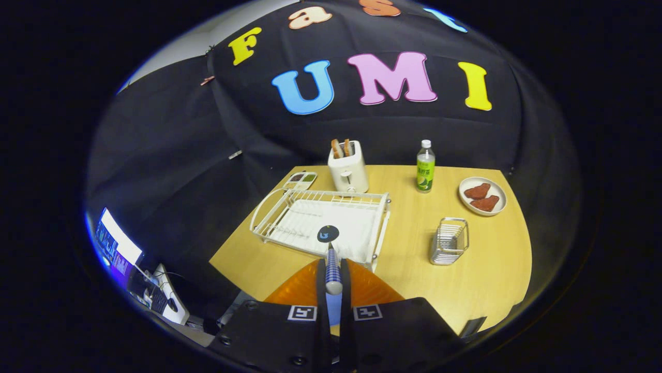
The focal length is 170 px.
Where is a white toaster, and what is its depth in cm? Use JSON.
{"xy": [348, 168], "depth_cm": 57.1}
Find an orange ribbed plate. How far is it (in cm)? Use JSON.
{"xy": [295, 287], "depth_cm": 9.0}
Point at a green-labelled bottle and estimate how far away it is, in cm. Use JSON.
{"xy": [425, 167], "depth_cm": 49.9}
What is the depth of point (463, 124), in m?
0.553
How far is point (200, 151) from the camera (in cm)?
77.4
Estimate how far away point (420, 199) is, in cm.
55.8
